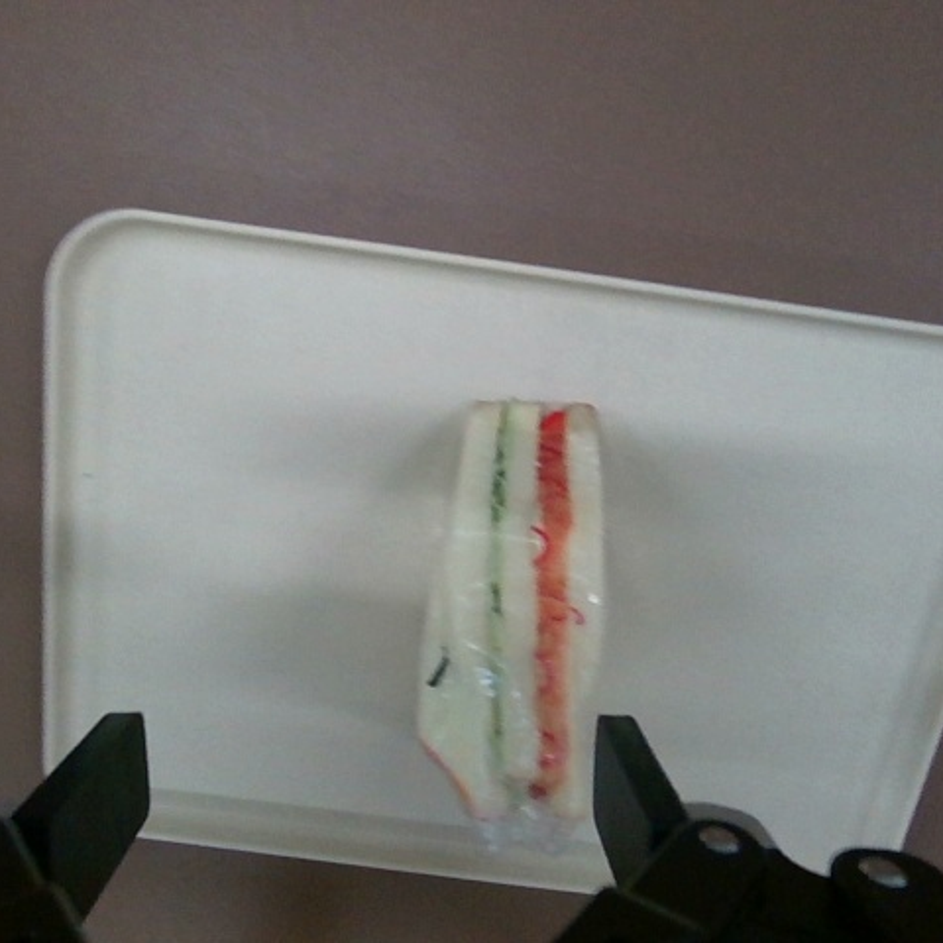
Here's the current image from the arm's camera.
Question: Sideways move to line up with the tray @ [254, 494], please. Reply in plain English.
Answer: It's 2.3 in to the left.

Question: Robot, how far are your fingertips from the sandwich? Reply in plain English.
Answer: My estimate: 3.3 in.

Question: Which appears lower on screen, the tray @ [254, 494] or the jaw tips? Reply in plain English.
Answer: The jaw tips are lower in the image.

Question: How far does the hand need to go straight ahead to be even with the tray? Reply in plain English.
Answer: 5.9 in or so.

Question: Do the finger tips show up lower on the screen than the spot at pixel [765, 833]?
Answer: No.

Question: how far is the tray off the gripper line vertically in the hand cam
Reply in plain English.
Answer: You need 0.9 in up.

